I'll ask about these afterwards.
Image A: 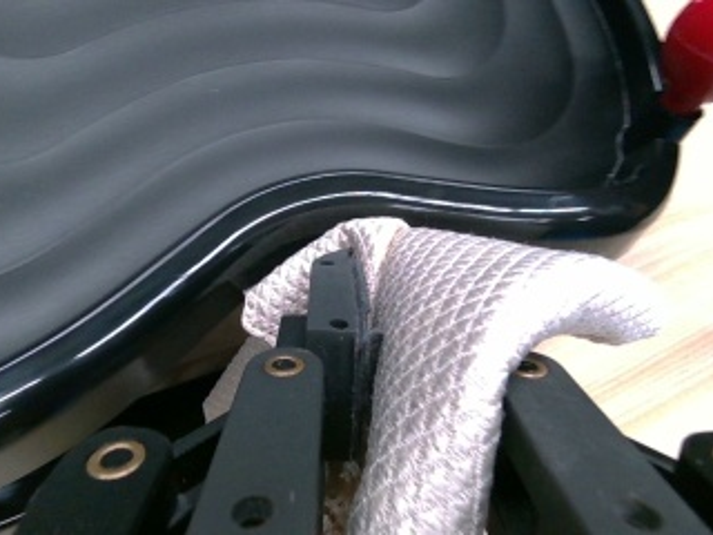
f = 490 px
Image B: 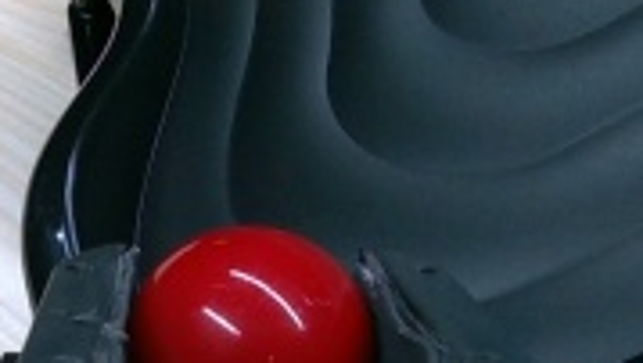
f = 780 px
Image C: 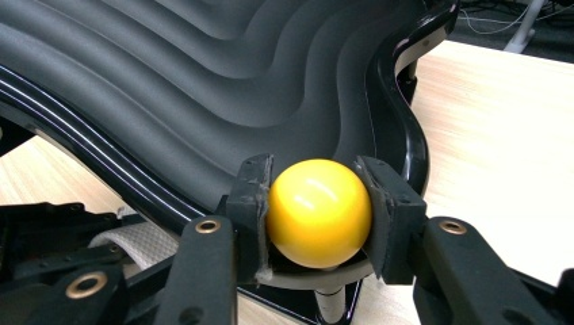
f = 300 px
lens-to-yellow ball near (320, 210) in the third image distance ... 8.1 cm
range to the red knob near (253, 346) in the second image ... 8.6 cm
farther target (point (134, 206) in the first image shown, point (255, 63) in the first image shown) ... Point (255, 63) in the first image shown
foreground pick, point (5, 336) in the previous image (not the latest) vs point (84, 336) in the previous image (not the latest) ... Point (84, 336) in the previous image (not the latest)
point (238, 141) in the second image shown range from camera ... 16.6 cm
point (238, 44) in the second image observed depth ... 17.8 cm
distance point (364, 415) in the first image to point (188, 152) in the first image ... 8.1 cm
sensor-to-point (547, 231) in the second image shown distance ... 13.2 cm
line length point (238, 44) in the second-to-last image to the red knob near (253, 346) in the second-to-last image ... 10.4 cm
